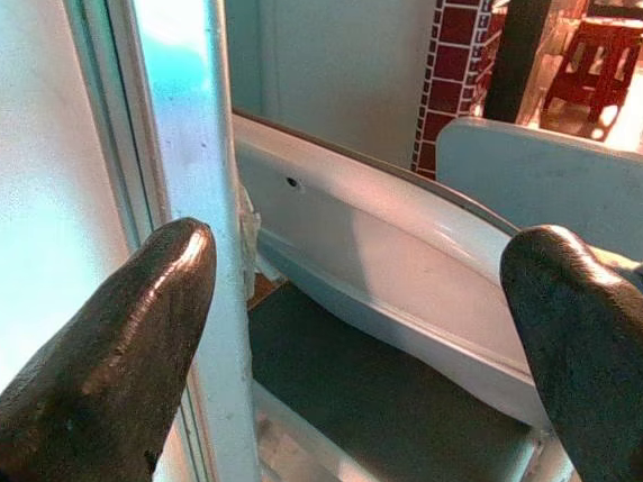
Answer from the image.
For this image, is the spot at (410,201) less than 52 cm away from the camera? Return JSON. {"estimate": true}
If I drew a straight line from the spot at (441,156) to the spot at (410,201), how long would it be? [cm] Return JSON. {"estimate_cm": 45.3}
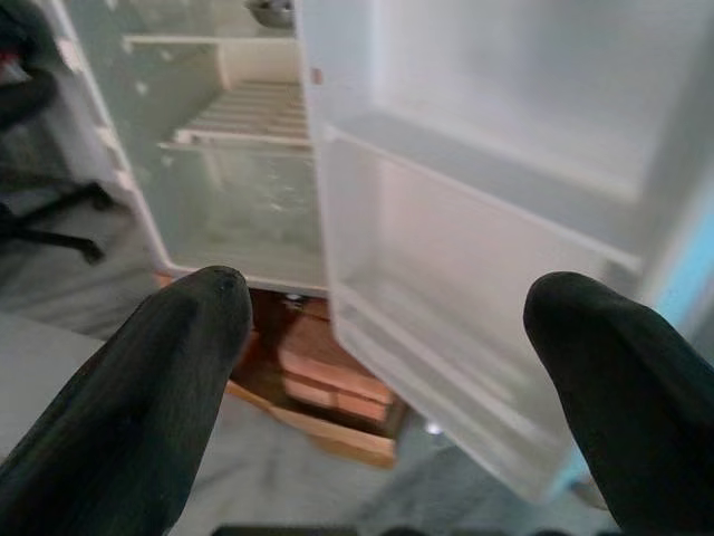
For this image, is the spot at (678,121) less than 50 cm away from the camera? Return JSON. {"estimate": true}
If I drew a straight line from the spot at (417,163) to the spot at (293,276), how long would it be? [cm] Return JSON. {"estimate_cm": 50.0}
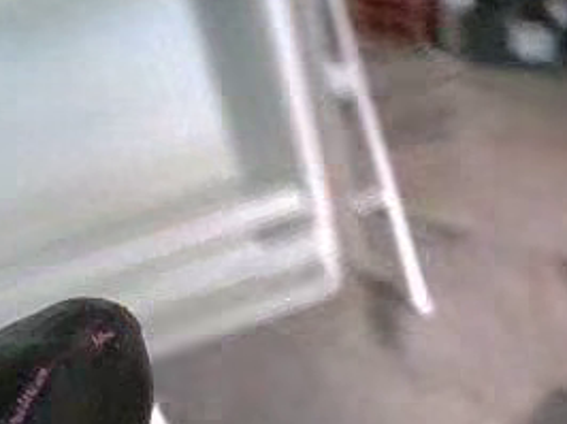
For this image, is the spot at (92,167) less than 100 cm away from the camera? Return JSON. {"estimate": true}
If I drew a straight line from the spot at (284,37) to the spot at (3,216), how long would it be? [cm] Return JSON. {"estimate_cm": 31.6}
